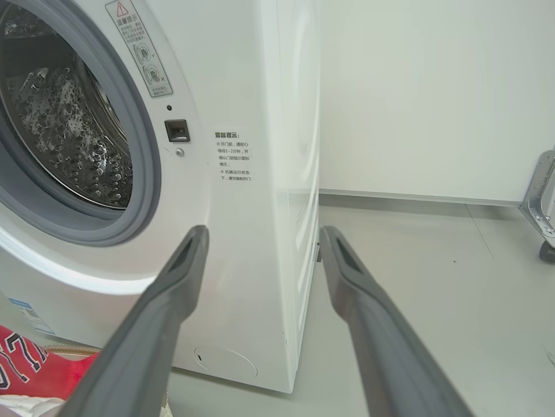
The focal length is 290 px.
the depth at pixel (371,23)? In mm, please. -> 670 millimetres.
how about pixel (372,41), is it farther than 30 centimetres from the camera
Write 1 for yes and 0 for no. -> 1
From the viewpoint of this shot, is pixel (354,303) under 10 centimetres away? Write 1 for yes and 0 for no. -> 1
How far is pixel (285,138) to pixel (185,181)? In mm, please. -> 113 millimetres.
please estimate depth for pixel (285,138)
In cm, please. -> 27.9 centimetres.
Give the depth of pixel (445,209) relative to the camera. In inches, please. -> 37.3 inches.
